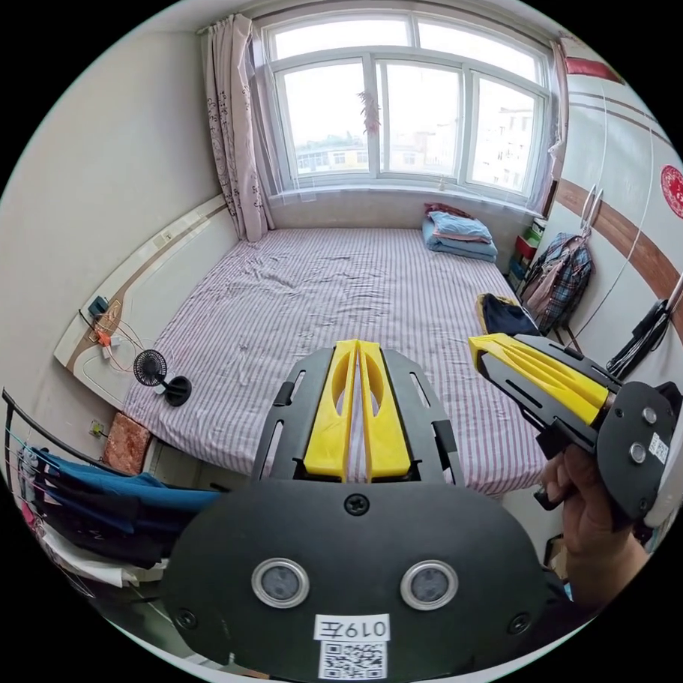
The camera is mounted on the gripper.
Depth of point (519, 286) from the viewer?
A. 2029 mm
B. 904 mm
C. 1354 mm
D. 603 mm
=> A
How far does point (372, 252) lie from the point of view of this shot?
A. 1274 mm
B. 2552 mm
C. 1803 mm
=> C
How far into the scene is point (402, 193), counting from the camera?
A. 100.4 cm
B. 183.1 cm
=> B
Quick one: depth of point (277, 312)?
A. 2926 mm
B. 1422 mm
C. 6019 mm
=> B
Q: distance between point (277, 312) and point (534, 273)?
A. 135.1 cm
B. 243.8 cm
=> B
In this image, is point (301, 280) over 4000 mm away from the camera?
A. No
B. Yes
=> A
